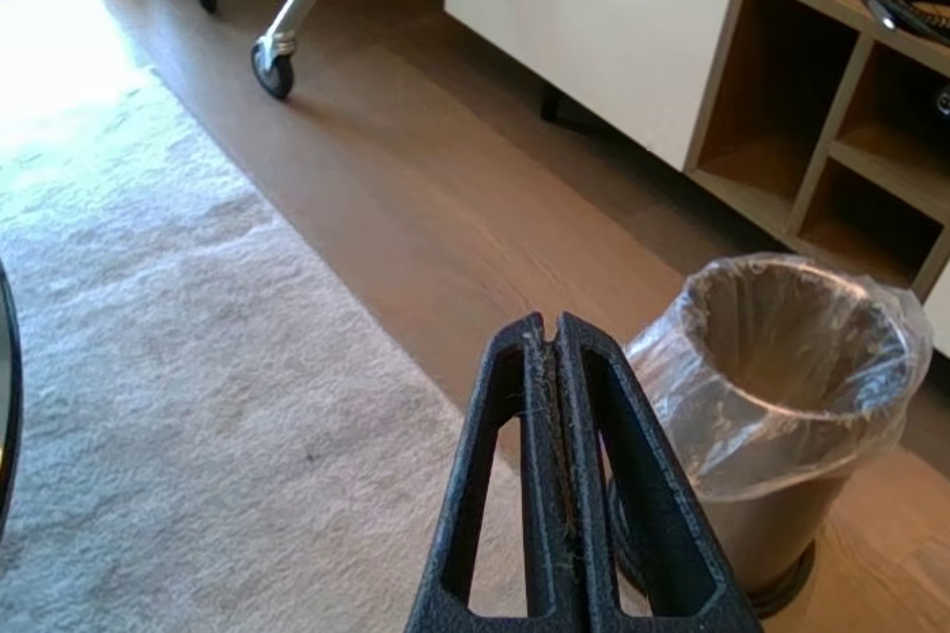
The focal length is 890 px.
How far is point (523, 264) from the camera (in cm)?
129.2
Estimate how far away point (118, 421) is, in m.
1.031
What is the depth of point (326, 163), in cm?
143.7
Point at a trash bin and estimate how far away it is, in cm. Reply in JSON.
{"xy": [783, 356], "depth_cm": 84.9}
